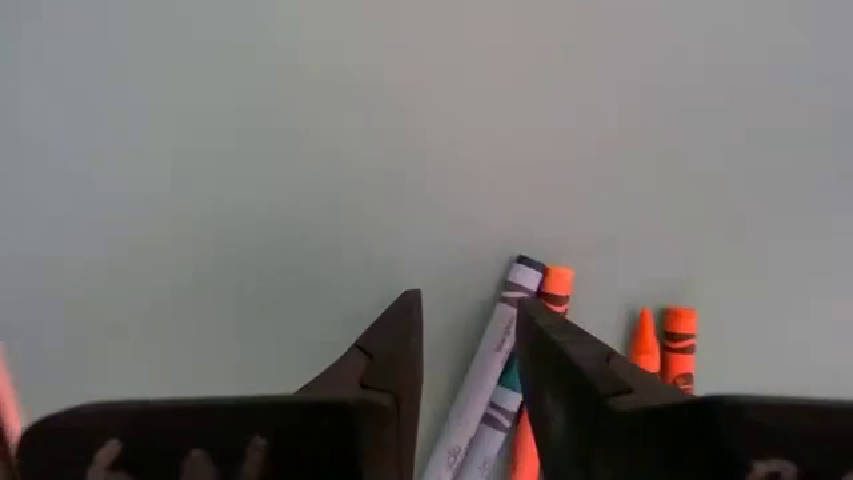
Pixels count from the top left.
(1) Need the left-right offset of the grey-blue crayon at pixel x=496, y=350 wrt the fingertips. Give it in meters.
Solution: 0.007 right
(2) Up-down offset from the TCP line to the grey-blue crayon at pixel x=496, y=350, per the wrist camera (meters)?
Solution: 0.013 down
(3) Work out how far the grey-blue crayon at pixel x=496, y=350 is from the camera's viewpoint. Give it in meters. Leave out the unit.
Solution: 0.117
